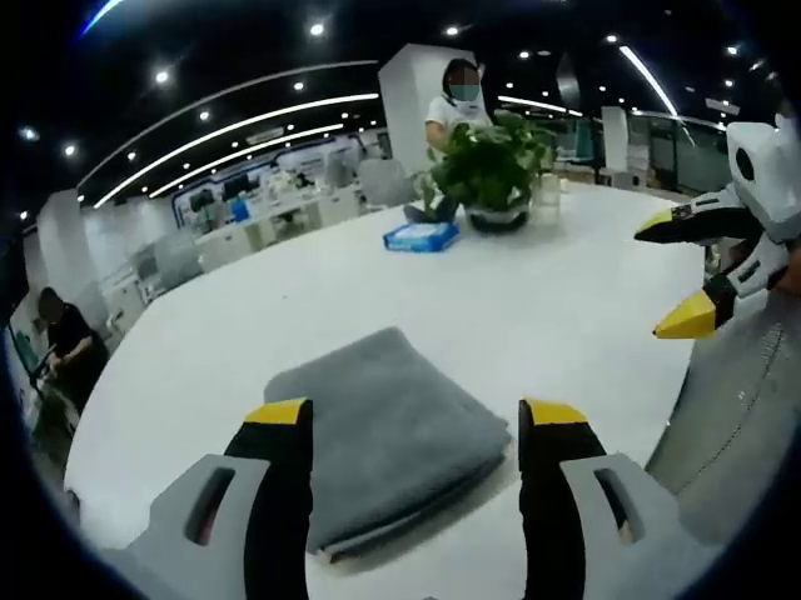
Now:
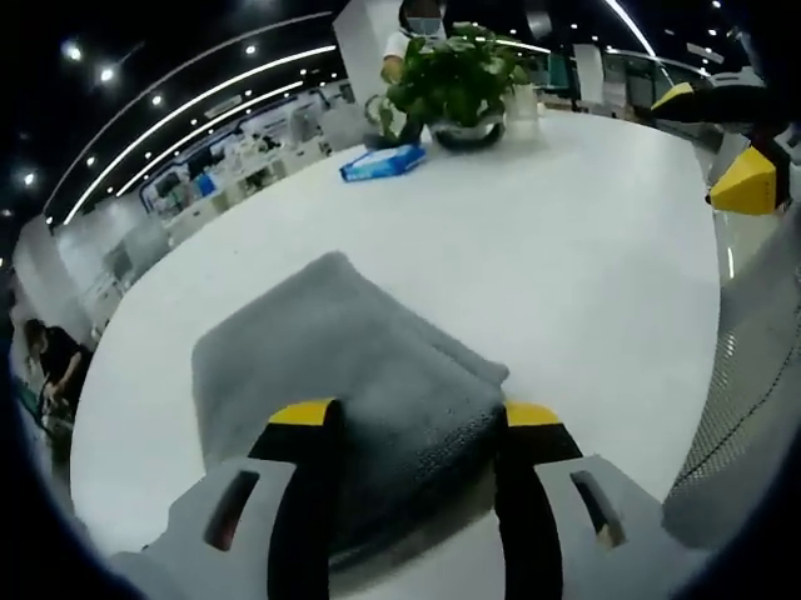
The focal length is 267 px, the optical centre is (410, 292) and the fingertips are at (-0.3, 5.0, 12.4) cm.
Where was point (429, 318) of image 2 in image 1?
[462, 384]
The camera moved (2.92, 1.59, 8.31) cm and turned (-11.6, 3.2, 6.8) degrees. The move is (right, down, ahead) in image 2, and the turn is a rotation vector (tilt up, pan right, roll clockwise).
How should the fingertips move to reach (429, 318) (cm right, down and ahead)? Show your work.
In image 1: (462, 384)
Lens distortion: too large to triangulate
Depth by eye ≈ 22.0 cm
Right of the camera = (x - centre x) * depth / focal length = (429 - 410) * 22.0 / 267 = 1.6 cm
Down from the camera = (y - centre y) * depth / focal length = (318 - 292) * 22.0 / 267 = 2.1 cm
From the fingertips = (right, down, depth) - fingertips = (1.6, 2.1, 22.0) - (-0.3, 5.0, 12.4) = (1.9, -2.9, 9.6) cm
Between the fingers? no
